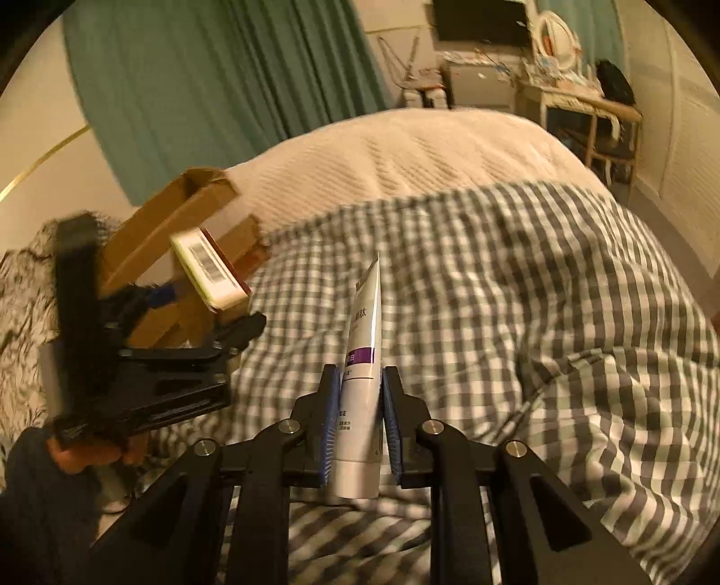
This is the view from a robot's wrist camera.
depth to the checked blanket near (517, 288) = 9.2 in
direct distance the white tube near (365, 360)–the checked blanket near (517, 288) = 7.6 in
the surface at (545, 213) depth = 8.7 in
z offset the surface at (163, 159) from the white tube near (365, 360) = 33.8 in
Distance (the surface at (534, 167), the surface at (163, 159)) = 58.1 in
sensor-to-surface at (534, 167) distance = 14.3 in
